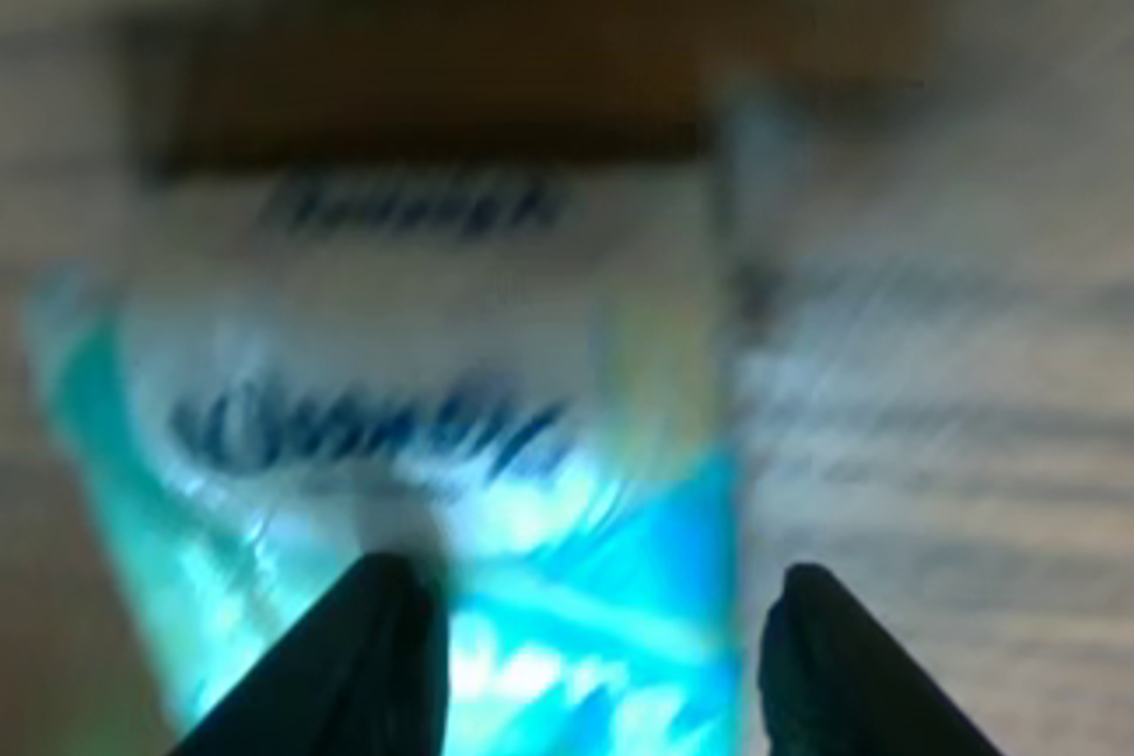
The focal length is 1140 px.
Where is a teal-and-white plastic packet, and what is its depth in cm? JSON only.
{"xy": [383, 358], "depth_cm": 8.7}
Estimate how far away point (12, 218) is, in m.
0.110
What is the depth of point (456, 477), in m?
0.088
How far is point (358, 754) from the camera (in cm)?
7.7
